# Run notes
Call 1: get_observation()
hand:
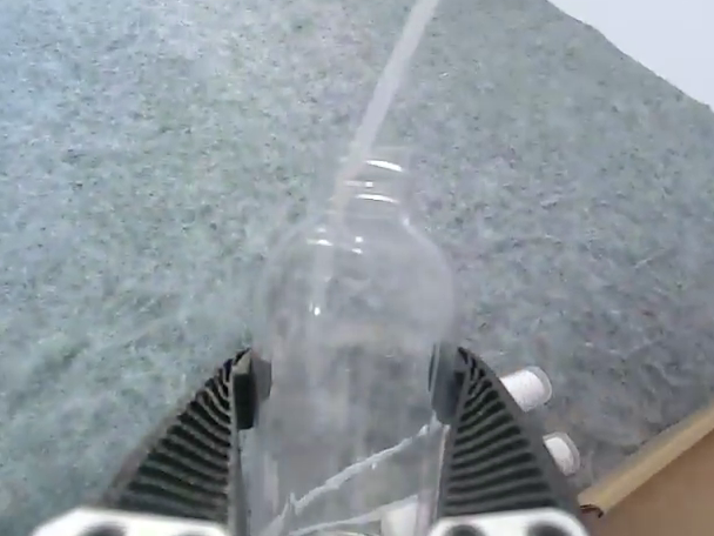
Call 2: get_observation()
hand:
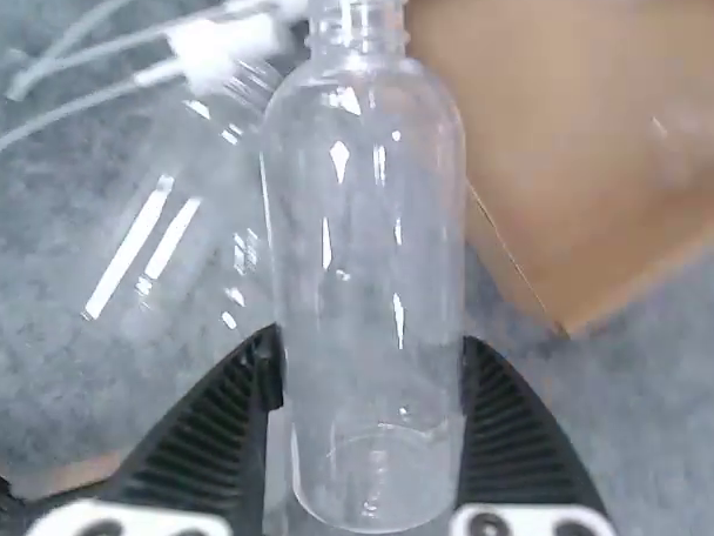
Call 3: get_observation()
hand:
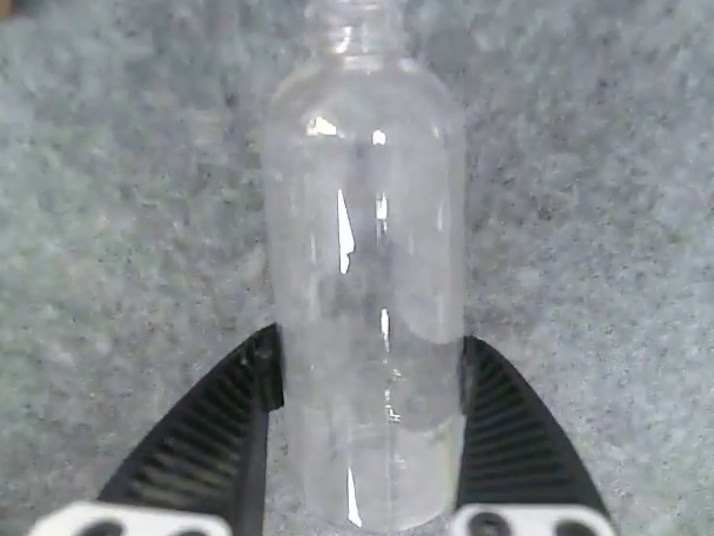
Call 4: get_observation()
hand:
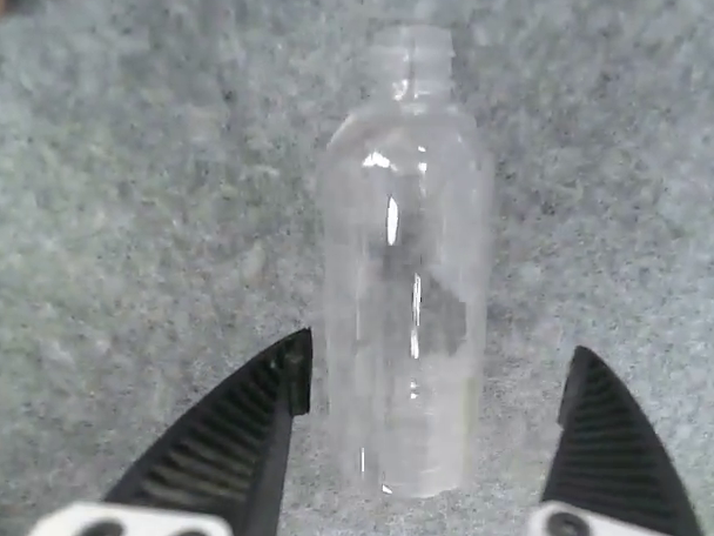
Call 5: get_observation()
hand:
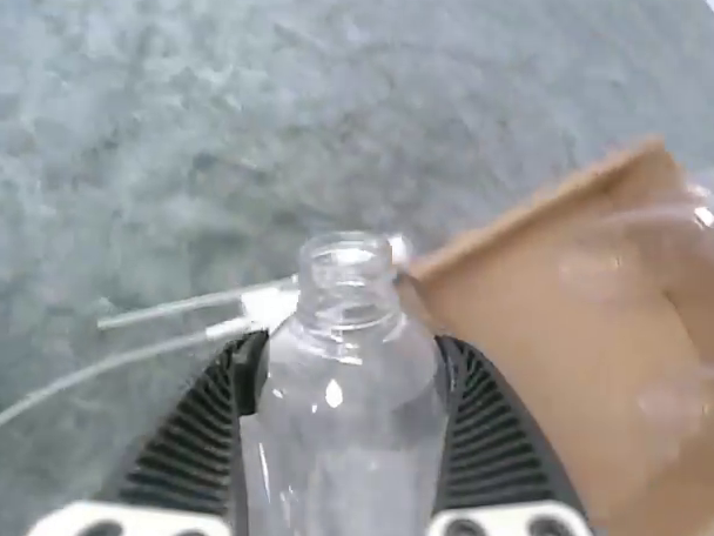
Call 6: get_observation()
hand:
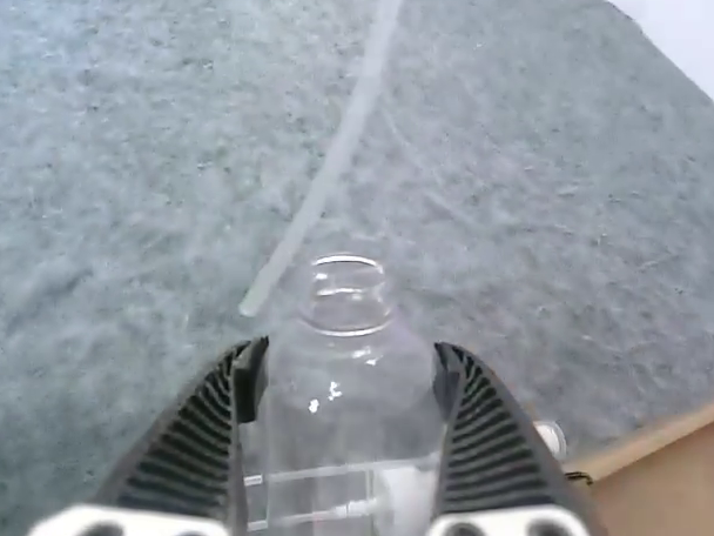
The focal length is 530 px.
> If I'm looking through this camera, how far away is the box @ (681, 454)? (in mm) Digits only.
242
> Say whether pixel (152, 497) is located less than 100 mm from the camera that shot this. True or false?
true
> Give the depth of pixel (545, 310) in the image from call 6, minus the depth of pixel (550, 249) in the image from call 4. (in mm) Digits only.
109
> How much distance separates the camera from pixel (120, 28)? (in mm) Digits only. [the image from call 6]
309
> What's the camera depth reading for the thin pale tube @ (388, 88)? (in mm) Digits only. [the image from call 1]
360
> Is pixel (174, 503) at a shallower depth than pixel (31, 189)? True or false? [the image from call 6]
true
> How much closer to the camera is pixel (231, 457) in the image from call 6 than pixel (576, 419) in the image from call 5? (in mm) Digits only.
169
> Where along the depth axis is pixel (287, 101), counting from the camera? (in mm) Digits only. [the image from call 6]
305
